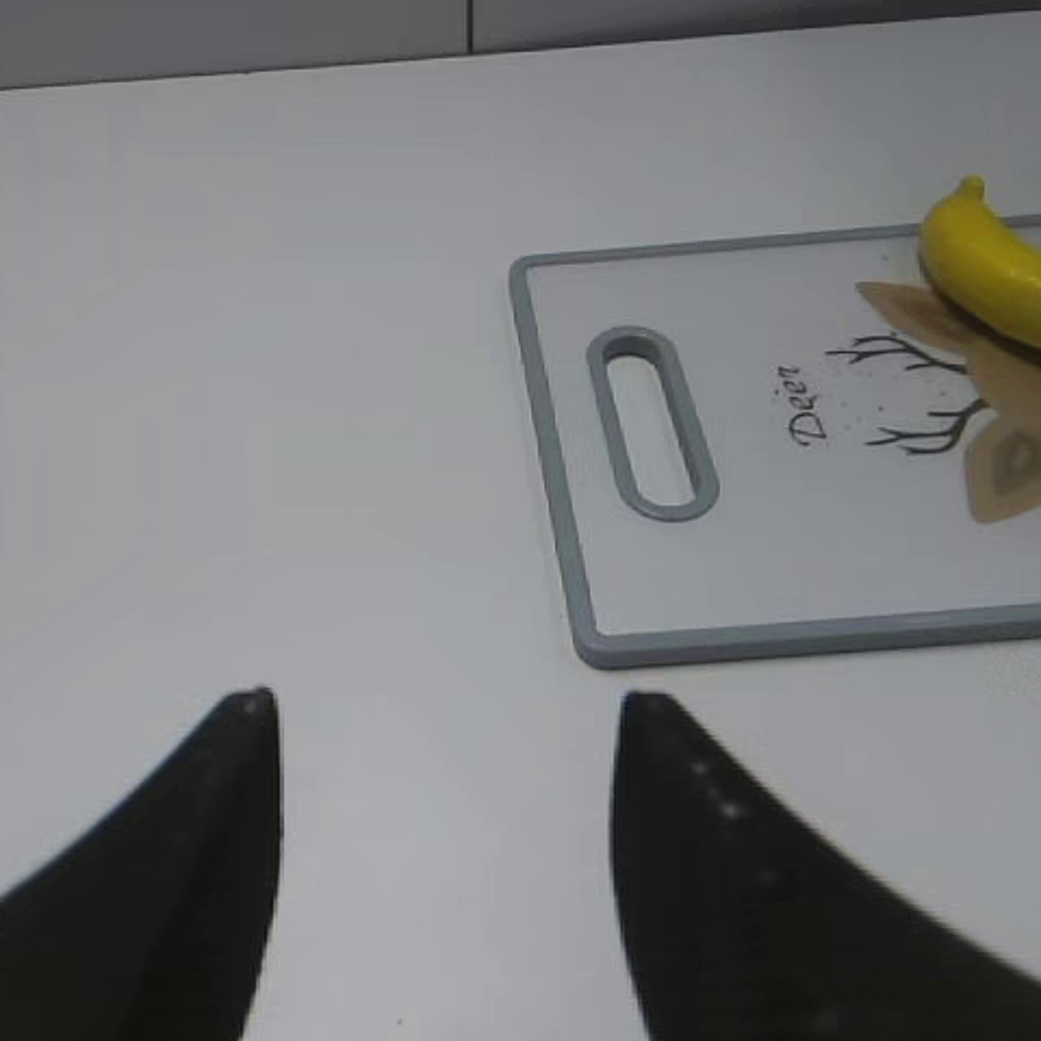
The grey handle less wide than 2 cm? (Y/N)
N

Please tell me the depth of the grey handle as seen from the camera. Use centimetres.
Approx. 48.1 cm

